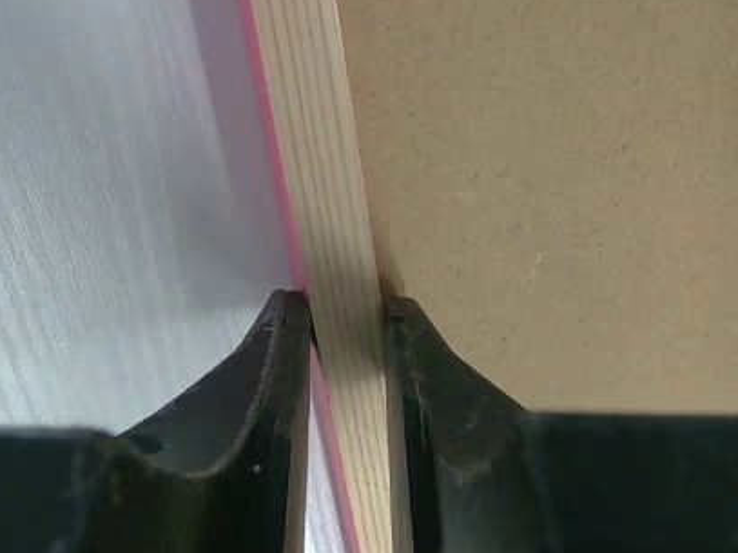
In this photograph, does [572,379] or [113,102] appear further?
[572,379]

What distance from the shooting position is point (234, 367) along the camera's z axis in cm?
10.3

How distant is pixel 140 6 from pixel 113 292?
0.06 metres

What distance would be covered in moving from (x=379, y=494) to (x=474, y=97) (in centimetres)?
9.5

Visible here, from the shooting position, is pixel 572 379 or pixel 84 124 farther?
pixel 572 379

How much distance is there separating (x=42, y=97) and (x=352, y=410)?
9.0 cm

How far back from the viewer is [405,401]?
92 mm

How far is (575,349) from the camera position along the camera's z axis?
6.84 inches

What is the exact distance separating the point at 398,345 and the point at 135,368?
6.5 centimetres

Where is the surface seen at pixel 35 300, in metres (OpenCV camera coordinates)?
(-0.065, 0.005, 0.138)

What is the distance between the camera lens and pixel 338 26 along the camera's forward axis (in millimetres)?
125

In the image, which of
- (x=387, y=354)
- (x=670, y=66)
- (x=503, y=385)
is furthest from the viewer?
(x=503, y=385)

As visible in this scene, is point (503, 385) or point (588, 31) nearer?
point (588, 31)

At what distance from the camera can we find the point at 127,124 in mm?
128

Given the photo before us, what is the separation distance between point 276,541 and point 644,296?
128 mm

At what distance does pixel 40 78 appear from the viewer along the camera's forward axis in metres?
0.12

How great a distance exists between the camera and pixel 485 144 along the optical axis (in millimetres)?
144

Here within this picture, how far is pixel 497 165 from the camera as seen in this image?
0.483 ft

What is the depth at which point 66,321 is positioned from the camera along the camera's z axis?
0.464 ft

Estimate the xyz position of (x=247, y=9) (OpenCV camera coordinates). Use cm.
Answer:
(-2.1, -4.6, 12.1)

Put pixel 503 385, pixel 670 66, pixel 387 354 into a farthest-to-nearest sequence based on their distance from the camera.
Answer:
pixel 503 385 > pixel 670 66 > pixel 387 354

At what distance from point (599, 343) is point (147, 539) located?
0.494 feet

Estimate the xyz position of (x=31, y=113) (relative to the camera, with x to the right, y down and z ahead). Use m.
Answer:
(-0.059, -0.029, 0.123)
